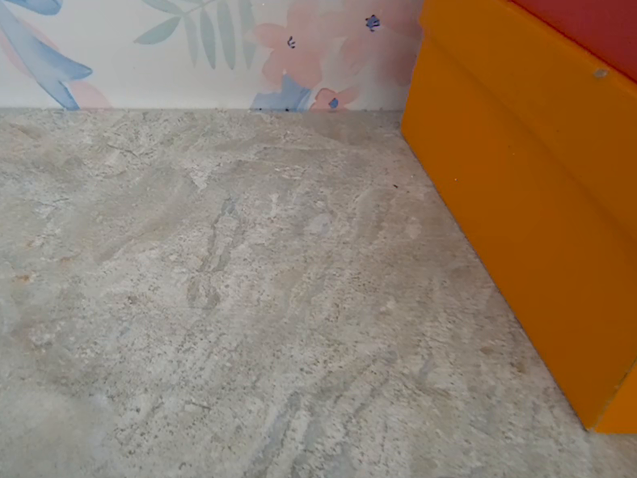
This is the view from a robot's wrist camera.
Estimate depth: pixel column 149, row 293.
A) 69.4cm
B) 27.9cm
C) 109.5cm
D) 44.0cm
B
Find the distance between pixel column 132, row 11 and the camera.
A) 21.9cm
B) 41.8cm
B
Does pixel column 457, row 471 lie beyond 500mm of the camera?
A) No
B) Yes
A
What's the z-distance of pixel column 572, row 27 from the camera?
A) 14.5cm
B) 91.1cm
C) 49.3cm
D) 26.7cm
D
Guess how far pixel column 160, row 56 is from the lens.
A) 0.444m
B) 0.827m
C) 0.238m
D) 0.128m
A
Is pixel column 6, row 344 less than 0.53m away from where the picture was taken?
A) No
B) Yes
B
